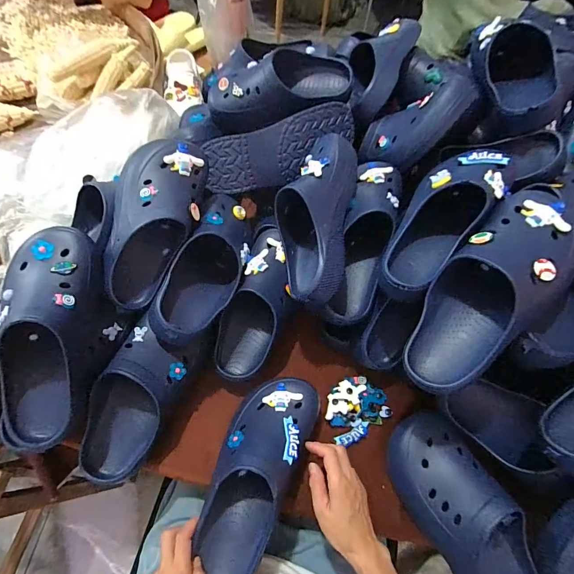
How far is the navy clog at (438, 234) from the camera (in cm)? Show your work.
Edges: (497, 150), (384, 291)
Physical size ≈ 25.4 cm
Apparent size = √((497 − 384)² + (291 − 150)²) = 181 px
Focal length ≈ 350 px
Depth = focal length × physical size / apparent size = 350 × 25.4 / 181 = 49.1 cm
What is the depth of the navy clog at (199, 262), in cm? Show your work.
Edges: (242, 206), (165, 345)
Physical size ≈ 24.6 cm
Apparent size = √((242 − 165)² + (345 − 206)²) = 159 px
Depth = focal length × physical size / apparent size = 350 × 24.6 / 159 = 54.2 cm
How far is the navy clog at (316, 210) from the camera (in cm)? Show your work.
Edges: (326, 134), (301, 304)
Physical size ≈ 26.3 cm
Apparent size = √((326 − 301)² + (304 − 134)²) = 172 px
Depth = focal length × physical size / apparent size = 350 × 26.3 / 172 = 53.5 cm
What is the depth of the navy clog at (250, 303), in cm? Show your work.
Edges: (280, 235), (220, 375)
Physical size ≈ 24.5 cm
Apparent size = √((280 − 220)² + (375 − 235)²) = 152 px
Depth = focal length × physical size / apparent size = 350 × 24.5 / 152 = 56.4 cm
